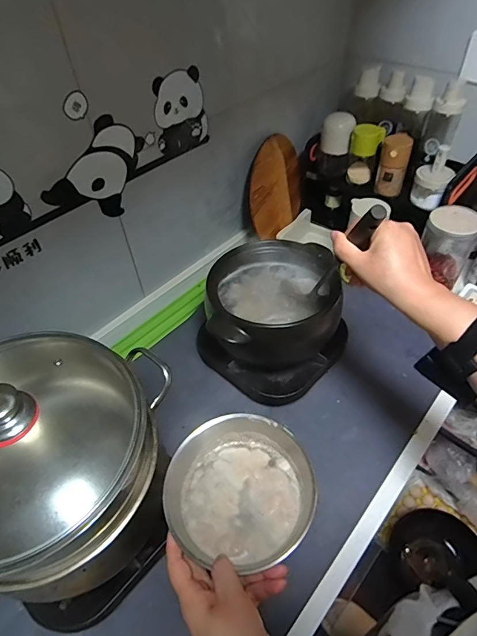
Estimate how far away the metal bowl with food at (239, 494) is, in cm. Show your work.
Opposite edges: (241, 413), (241, 576)
Physical size: about 18.8 cm
Size in pixels = 576 - 413 = 163 px
Focal length: about 400 px
Depth = focal length * physical size / size in pixels = 400 * 18.8 / 163 = 46.1 cm
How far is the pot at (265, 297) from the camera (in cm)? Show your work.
Opposite edges: (204, 304), (342, 304)
Physical size: about 24.1 cm
Size in pixels = 342 - 204 = 138 px
Depth = focal length * physical size / size in pixels = 400 * 24.1 / 138 = 69.9 cm
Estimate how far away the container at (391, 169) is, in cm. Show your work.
Opposite edges: (400, 132), (385, 197)
Physical size: about 14.6 cm
Size in pixels = sqrt((400 - 385)^2 + (197 - 132)^2) = 67 px
Depth = focal length * physical size / size in pixels = 400 * 14.6 / 67 = 87.2 cm
